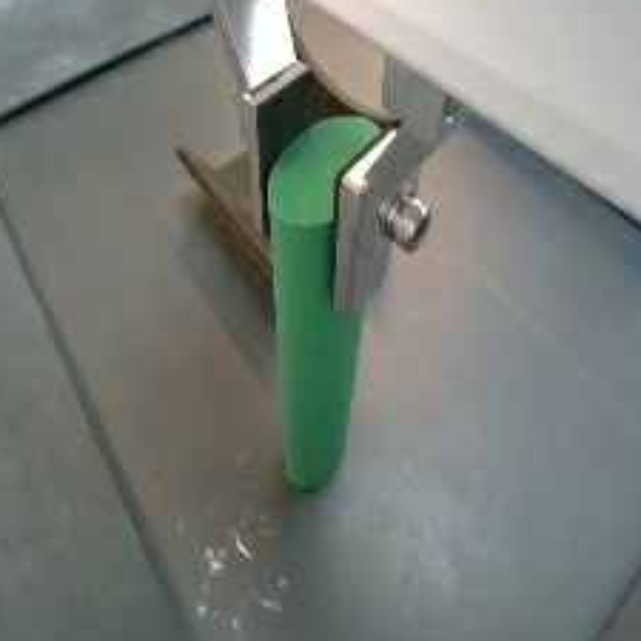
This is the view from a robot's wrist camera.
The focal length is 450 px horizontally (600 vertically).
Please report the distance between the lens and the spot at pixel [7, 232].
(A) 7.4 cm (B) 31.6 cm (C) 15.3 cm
B
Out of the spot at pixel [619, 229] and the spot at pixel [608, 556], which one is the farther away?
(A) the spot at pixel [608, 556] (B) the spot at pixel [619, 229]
B
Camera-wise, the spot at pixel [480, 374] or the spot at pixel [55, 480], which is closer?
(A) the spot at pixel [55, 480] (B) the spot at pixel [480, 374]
A
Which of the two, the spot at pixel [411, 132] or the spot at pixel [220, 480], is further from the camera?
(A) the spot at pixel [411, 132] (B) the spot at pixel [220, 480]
B
